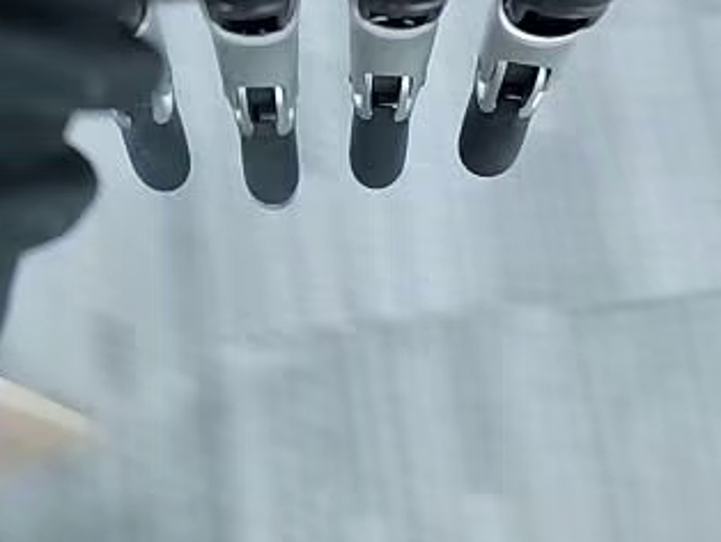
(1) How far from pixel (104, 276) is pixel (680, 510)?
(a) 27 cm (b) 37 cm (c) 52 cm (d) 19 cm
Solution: (c) 52 cm
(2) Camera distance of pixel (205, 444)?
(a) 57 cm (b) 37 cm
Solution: (a) 57 cm
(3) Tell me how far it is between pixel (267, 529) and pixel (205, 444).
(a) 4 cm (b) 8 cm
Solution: (b) 8 cm
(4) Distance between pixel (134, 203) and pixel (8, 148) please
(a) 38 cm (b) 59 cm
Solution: (b) 59 cm
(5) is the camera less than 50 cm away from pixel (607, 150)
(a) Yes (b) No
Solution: (b) No
